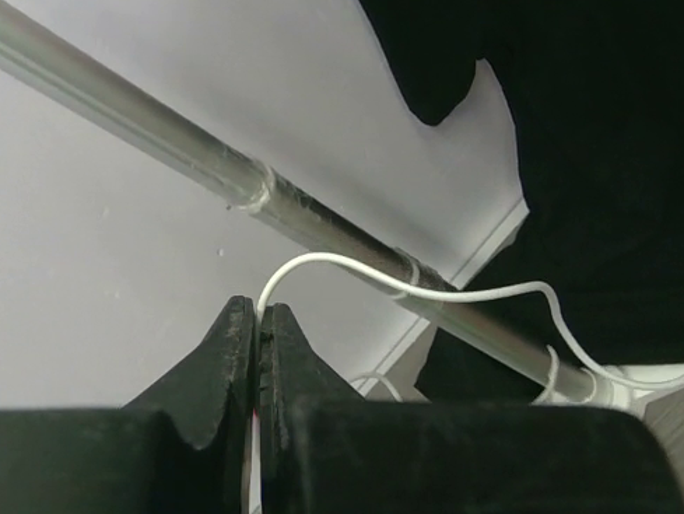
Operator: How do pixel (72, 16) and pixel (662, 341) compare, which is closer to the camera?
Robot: pixel (72, 16)
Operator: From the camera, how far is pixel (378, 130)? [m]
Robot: roughly 0.488 m
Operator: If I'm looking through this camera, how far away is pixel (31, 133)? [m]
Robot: roughly 0.364 m
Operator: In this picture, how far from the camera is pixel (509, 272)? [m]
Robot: roughly 0.553 m
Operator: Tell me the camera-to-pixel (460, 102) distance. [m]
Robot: roughly 0.505 m
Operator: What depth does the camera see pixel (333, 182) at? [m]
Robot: roughly 0.497 m
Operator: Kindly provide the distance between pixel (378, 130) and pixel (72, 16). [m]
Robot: roughly 0.244 m
